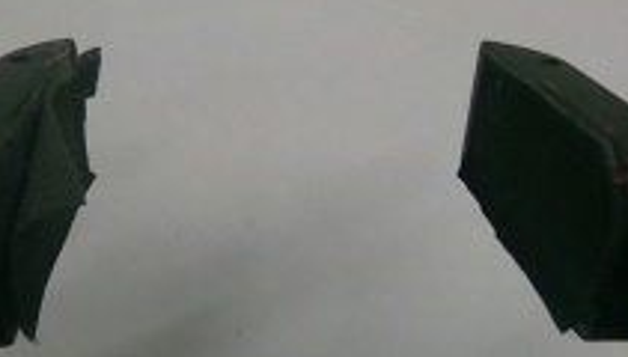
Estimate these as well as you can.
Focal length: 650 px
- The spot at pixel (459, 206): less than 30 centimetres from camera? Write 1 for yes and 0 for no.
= 1
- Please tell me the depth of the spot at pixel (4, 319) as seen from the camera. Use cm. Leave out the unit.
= 7.8
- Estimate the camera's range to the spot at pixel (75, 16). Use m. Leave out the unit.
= 0.169
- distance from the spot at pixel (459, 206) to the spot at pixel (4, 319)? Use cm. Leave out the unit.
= 11.4
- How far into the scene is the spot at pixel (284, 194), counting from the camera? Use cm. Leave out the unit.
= 15.3
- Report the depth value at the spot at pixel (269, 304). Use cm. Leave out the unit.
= 13.7
